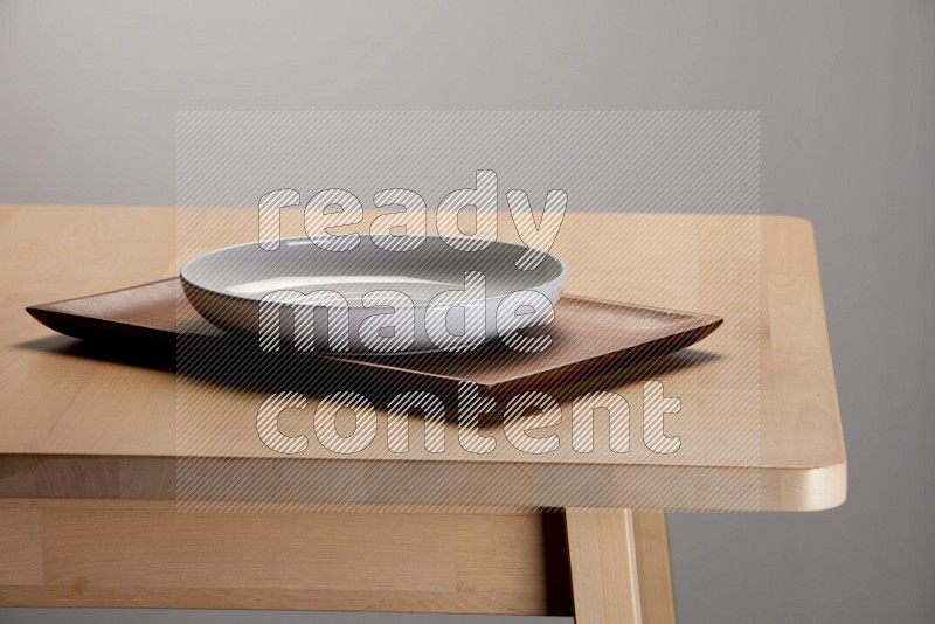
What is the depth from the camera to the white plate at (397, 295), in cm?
187.8
